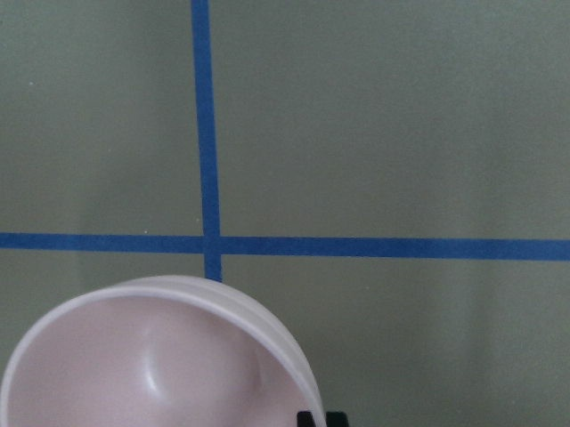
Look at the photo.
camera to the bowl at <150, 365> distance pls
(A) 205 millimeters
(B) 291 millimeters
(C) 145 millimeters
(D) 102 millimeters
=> A
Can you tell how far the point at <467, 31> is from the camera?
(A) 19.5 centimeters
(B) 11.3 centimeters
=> A
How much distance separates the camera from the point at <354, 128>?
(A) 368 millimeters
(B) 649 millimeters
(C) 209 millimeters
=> C
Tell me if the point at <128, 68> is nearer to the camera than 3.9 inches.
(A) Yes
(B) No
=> B
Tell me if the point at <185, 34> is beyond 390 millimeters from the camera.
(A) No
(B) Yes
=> A
